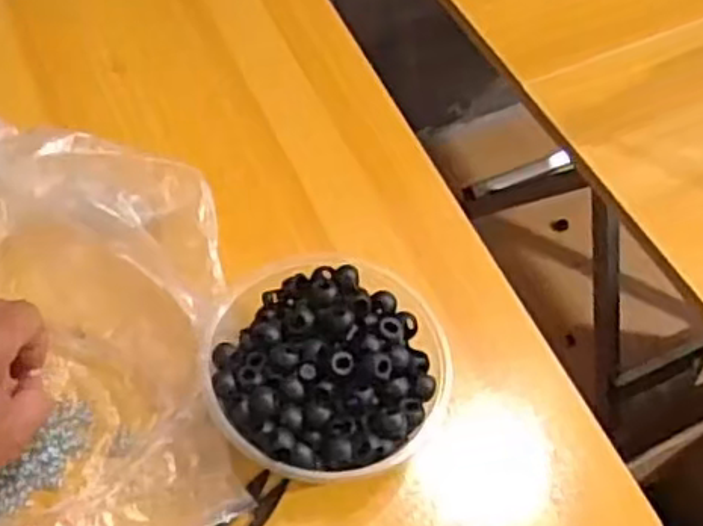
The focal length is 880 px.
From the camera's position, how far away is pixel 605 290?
102.2 cm

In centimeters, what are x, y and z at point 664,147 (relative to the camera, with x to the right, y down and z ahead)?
(25.0, -9.3, 72.5)

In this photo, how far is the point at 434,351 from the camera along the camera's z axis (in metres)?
0.532

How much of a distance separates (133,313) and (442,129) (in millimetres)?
830

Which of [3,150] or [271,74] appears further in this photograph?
[271,74]

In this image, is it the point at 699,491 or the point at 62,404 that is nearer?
the point at 62,404

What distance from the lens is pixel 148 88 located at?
0.683 metres

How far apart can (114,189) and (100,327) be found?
9.4 cm

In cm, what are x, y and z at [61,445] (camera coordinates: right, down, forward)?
(-17.6, 11.0, 52.1)

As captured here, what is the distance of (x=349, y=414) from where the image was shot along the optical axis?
0.500 metres

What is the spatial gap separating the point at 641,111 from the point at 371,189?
0.824ft

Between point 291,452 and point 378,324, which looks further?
point 378,324

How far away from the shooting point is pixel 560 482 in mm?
540

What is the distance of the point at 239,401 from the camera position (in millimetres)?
499

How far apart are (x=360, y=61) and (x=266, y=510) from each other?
372mm

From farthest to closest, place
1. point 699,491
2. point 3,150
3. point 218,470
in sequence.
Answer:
point 699,491
point 3,150
point 218,470

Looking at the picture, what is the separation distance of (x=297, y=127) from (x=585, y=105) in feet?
0.818

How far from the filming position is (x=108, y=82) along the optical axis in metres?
0.682

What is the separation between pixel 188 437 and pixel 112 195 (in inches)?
6.83

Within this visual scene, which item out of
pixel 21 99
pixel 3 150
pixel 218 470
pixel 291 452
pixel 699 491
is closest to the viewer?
pixel 291 452

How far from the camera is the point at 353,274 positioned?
1.790ft

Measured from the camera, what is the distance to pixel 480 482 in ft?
1.773

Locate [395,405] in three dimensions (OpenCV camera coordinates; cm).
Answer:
(2.5, 8.2, 50.7)
